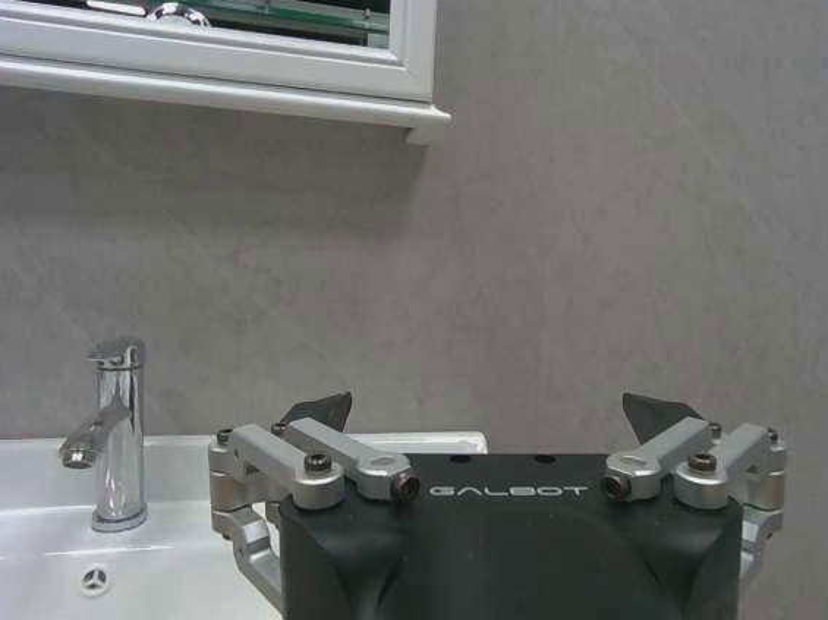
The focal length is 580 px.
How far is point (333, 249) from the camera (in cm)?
69.6
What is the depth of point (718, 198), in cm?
82.3
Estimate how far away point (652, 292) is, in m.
0.802
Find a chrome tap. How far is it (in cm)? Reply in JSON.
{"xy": [104, 443], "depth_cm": 51.1}
